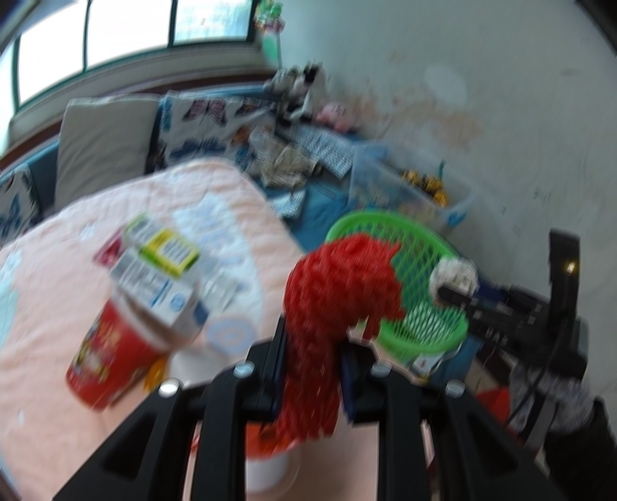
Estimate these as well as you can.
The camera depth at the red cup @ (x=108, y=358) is 15cm.
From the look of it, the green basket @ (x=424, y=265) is 45cm from the camera.
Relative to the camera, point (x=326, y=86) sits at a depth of 116cm.
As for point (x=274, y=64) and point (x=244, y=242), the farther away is point (x=274, y=64).
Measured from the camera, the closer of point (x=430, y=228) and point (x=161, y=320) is point (x=161, y=320).
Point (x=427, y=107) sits 80cm from the camera.
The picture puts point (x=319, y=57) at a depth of 110cm.
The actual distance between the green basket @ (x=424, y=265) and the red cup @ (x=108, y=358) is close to 51cm.
